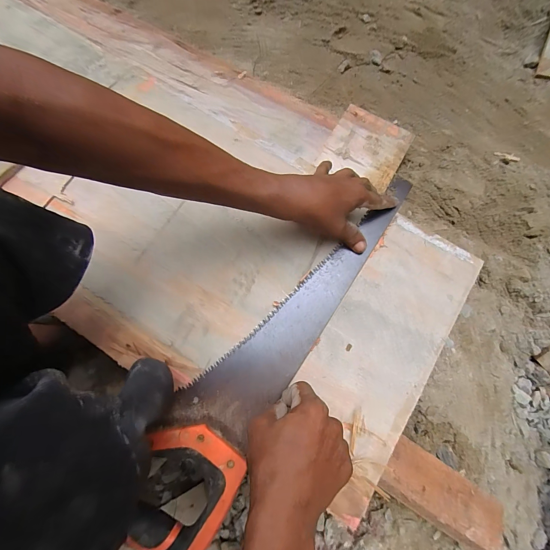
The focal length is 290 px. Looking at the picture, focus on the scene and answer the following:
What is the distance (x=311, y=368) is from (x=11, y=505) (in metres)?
0.25

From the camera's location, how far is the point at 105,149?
0.673 ft

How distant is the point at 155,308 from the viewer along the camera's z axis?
35.2 centimetres

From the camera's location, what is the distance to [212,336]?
343 millimetres

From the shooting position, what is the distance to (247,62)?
27.04 inches

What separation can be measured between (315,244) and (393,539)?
38.8 centimetres

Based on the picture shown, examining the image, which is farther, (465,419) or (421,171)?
(421,171)

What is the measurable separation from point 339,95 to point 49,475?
0.76 metres

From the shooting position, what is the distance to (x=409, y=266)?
1.213 feet

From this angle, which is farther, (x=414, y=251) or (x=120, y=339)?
(x=414, y=251)

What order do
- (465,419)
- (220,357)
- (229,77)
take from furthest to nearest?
(229,77)
(465,419)
(220,357)

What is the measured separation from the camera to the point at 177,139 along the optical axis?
23.1 centimetres

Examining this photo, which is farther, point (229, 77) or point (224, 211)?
point (229, 77)

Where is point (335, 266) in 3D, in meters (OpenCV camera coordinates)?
(0.077, -0.009, 0.368)

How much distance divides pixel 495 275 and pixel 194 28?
33.08 inches

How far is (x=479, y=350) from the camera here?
0.39m

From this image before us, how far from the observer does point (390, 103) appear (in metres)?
0.66

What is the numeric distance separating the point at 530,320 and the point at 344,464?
38.7 centimetres

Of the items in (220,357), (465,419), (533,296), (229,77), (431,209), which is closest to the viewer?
(220,357)

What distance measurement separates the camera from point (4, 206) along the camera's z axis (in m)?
0.20

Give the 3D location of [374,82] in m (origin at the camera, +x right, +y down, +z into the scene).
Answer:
(0.228, -0.434, 0.677)

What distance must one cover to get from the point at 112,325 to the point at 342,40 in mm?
791

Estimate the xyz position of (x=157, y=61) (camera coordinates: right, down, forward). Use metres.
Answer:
(-0.231, -0.424, 0.615)
